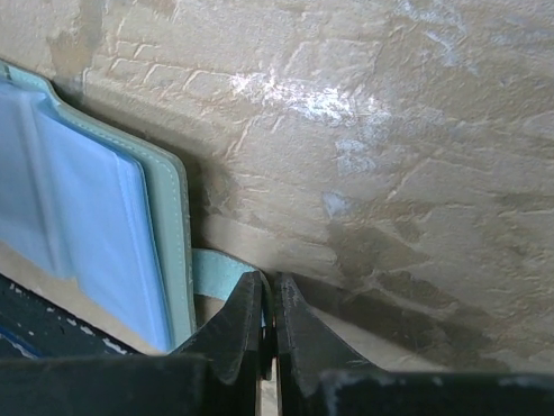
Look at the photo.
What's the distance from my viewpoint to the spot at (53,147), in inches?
7
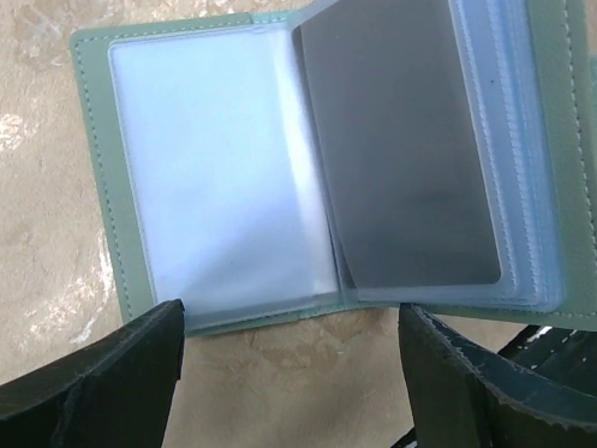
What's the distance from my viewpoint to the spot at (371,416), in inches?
7
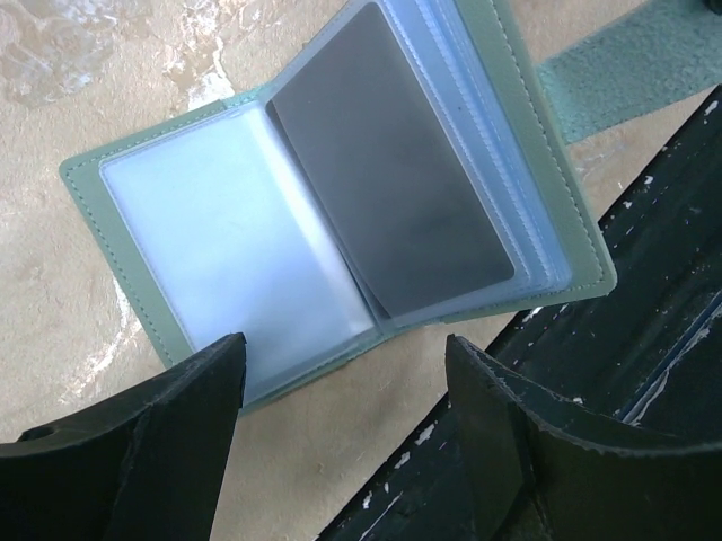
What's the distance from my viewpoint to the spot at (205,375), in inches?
4
